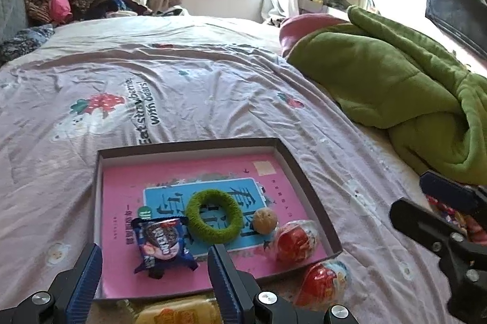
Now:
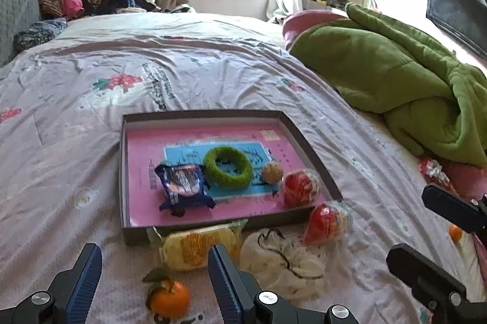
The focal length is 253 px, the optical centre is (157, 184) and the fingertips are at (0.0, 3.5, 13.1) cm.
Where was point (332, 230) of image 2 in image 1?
[327, 295]
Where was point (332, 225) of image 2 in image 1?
[327, 290]
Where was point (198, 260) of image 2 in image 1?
out of view
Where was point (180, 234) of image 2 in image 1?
[154, 308]
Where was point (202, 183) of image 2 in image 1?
[184, 237]
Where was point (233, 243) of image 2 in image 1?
[213, 316]
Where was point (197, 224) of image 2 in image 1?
[174, 296]
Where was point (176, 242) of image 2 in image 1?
[149, 319]
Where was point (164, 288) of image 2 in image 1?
out of view
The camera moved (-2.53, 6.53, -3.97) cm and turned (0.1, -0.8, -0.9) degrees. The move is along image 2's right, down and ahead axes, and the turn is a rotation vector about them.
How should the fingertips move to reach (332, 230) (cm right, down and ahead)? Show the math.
Match in image 1: (327, 295)
Lens distortion: too large to triangulate
Depth ≈ 23.6 cm
Right of the camera ≈ 20.2 cm
Down from the camera ≈ 5.3 cm
From the fingertips = (right, down, depth) - fingertips = (20.2, 5.3, 23.6) - (0.0, 3.5, 13.1) = (20.2, 1.8, 10.5) cm
Would closing now pinch that exact spot? no
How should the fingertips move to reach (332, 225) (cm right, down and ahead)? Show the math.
Match in image 1: (327, 290)
Lens distortion: too large to triangulate
Depth ≈ 23.6 cm
Right of the camera ≈ 20.1 cm
Down from the camera ≈ 4.7 cm
From the fingertips = (right, down, depth) - fingertips = (20.1, 4.7, 23.6) - (0.0, 3.5, 13.1) = (20.1, 1.2, 10.5) cm
Would closing now pinch that exact spot? no
